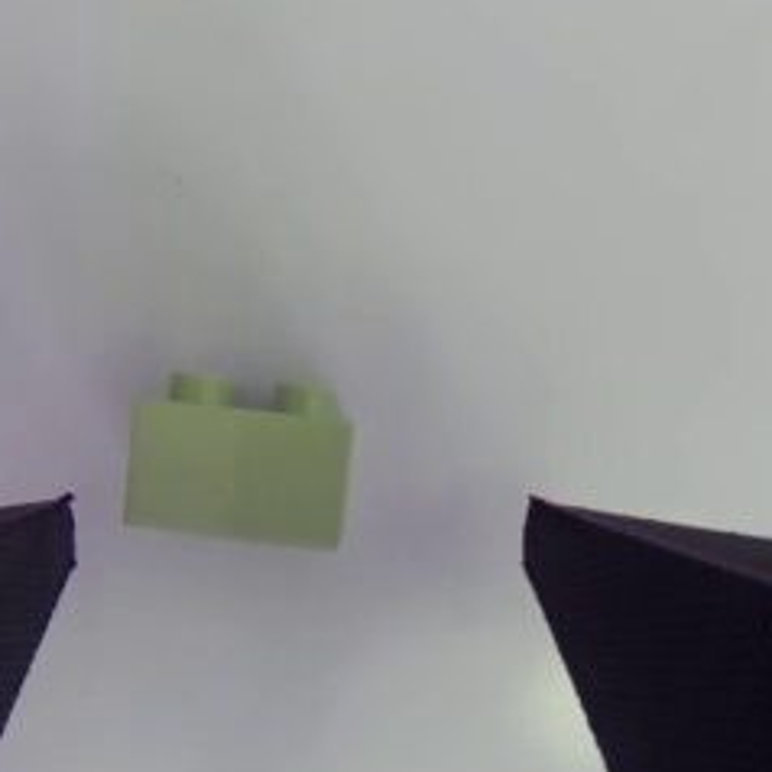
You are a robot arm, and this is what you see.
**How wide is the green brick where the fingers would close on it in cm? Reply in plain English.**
Somewhere near 1.8 cm.

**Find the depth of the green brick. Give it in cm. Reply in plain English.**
Around 9.9 cm.

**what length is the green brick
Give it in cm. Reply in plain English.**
Looks like 3.0 cm.

